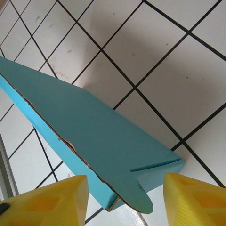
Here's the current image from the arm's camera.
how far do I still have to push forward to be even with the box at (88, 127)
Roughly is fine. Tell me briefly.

To be level with the box at (88, 127), the gripper must still advance 60 mm.

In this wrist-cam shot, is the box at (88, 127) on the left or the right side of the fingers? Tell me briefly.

The side of the gripper that the box at (88, 127) is on is the left.

